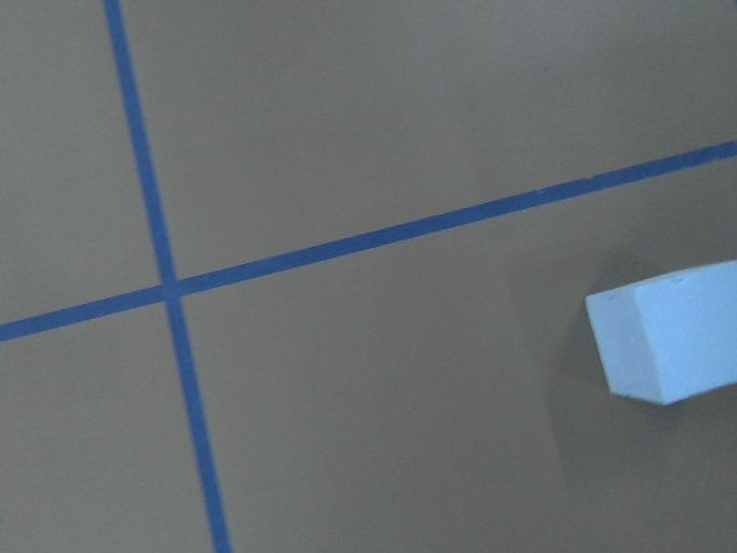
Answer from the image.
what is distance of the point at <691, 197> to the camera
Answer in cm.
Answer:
37.8
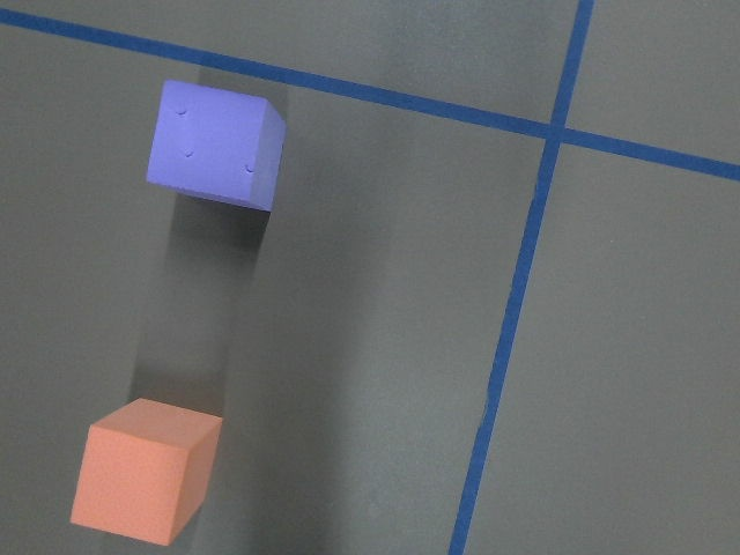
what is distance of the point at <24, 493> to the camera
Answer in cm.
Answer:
37.8
